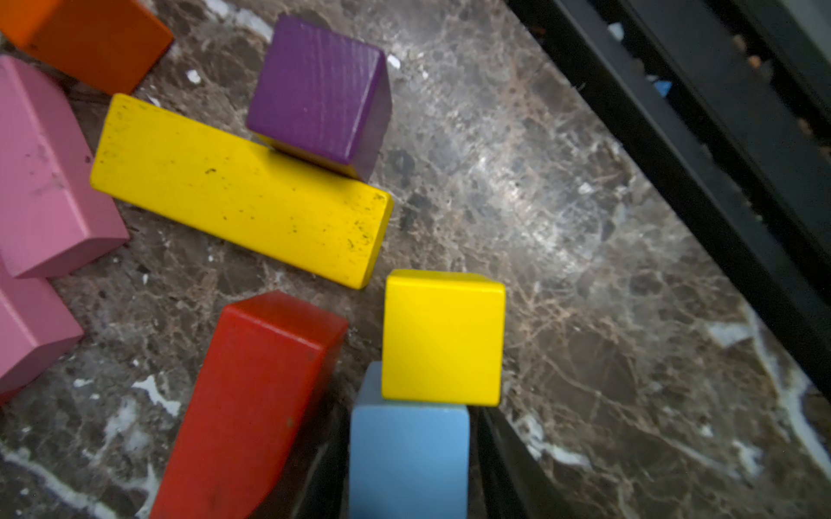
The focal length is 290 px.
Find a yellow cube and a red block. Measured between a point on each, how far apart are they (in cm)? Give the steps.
Yellow cube: pixel (443, 337), depth ≈ 7.3 cm
Red block: pixel (252, 404), depth ≈ 7.5 cm
Gap in the image plane ≈ 5.2 cm
Depth gap = 7.5 − 7.3 = 0.2 cm
Distance = √(gap in the image plane² + depth gap²) = √(5.2² + 0.2²) = 5.2 cm
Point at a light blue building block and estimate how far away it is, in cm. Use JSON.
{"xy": [409, 459], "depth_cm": 7.2}
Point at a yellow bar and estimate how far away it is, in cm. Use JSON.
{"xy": [242, 198], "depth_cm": 8.9}
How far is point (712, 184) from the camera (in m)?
0.100
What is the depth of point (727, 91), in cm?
10.0
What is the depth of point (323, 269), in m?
0.088
